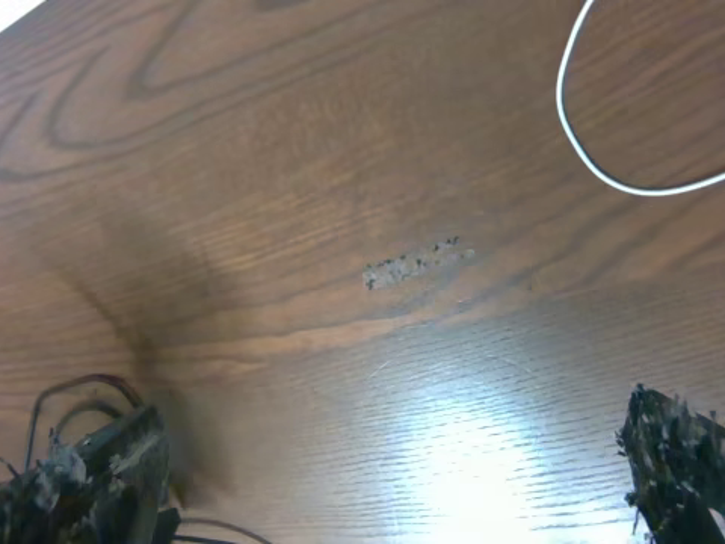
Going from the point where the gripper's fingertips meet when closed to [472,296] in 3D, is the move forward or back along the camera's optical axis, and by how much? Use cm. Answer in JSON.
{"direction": "forward", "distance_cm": 22.9}

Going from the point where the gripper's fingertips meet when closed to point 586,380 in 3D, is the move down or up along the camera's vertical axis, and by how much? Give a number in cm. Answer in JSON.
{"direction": "down", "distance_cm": 3.4}

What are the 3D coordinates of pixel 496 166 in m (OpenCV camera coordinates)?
(0.085, -0.067, 0.307)

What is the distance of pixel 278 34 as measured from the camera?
13.83 inches

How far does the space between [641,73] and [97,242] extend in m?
0.44

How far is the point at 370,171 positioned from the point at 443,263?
8.1cm

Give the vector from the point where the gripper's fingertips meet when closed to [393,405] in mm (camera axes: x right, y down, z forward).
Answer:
(19, 63, 261)

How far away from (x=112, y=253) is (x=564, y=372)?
381 mm

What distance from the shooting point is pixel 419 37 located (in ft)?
1.03

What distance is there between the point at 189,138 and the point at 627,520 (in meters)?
0.41

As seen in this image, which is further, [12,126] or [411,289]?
[12,126]

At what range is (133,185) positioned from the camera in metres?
0.42

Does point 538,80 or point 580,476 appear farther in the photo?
point 580,476

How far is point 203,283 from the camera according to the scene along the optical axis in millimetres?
406

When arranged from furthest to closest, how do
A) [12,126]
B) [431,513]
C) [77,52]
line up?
[12,126], [77,52], [431,513]

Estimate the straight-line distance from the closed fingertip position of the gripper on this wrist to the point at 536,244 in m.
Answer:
0.24

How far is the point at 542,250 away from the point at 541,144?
2.56 inches

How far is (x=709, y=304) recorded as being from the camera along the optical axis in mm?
272

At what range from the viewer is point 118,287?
0.44 m

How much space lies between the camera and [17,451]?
52.7 cm

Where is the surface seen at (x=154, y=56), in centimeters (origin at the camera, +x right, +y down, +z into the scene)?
(-16.5, -17.1, 39.4)

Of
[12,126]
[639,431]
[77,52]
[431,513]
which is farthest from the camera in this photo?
[12,126]

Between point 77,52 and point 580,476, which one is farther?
point 77,52

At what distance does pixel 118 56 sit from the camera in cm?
40.7

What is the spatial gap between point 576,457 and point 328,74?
30.6 centimetres

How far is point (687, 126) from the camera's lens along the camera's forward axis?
265 mm

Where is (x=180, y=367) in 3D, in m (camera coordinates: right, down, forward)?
(-0.156, 0.082, 0.427)
